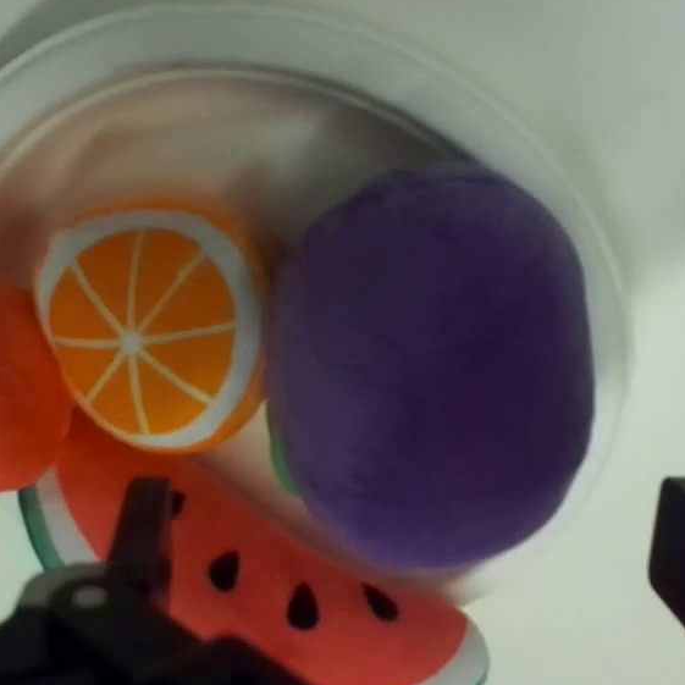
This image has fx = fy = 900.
1. With respect to the picture, does the purple fruit near column 432, row 370 head down or up to reach the watermelon slice near column 292, row 614?
Down.
2. Work out the camera-relative left/right, up/down and forward/back move that takes the white plate near column 231, row 37 to the spot where the orange slice near column 133, row 321 is. Give it in cm.
2.0 cm left, then 5.9 cm down, then 0.0 cm back.
3. Would the orange slice near column 133, row 321 be narrow enough to fit between fingers spread 7 cm apart?
Yes.
4. Which horizontal direction in the frame leads the orange slice near column 133, row 321 to the watermelon slice near column 292, row 614?
Right.
5. If the robot picked up the white plate near column 231, row 37, which horizontal direction would it need to carry it to reach the purple fruit near column 432, row 370?
Right.
